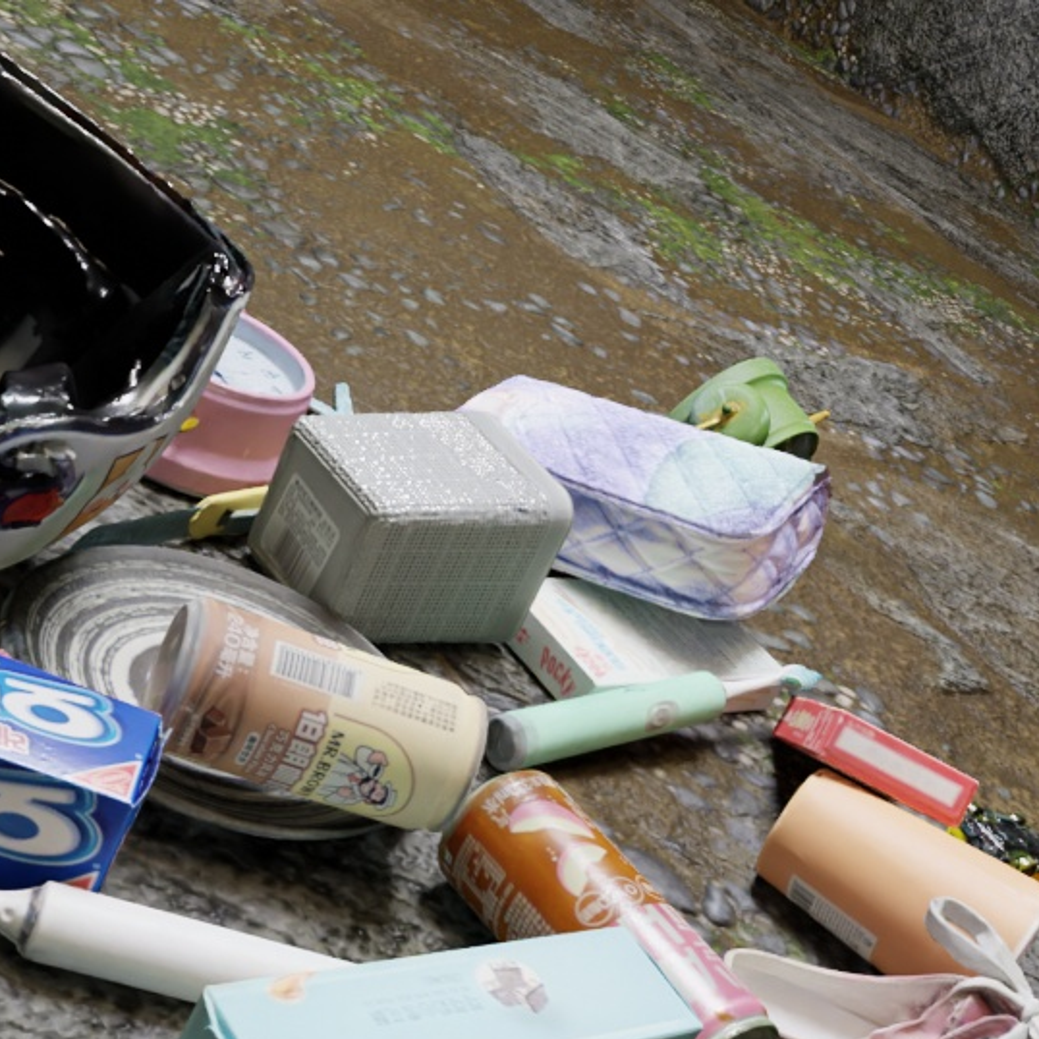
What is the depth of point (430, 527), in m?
0.787
